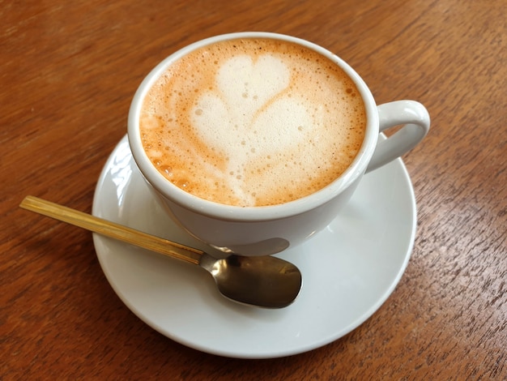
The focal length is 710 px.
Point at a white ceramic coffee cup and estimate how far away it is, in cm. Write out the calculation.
Location: (293, 212)
Opposite edges: (162, 200), (427, 130)
Size in pixels = √((427 − 162)² + (200 − 130)²) = 274 px
Actual size ≈ 11.2 cm
Depth = focal length × actual size ÷ size in pixels = 710 × 11.2 ÷ 274 = 29.0 cm
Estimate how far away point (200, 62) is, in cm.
33.1
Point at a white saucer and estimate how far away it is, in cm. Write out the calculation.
Location: (321, 263)
Opposite edges: (103, 268), (404, 268)
Size in pixels = 404 − 103 = 301 px
Actual size ≈ 13.4 cm
Depth = focal length × actual size ÷ size in pixels = 710 × 13.4 ÷ 301 = 31.6 cm
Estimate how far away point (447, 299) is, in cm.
31.7
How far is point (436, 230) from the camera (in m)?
0.34
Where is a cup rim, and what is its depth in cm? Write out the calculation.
Location: (268, 209)
Opposite edges: (129, 146), (375, 141)
Size in pixels = √((375 − 129)² + (146 − 141)²) = 246 px
Actual size ≈ 9.8 cm
Depth = focal length × actual size ÷ size in pixels = 710 × 9.8 ÷ 246 = 28.3 cm
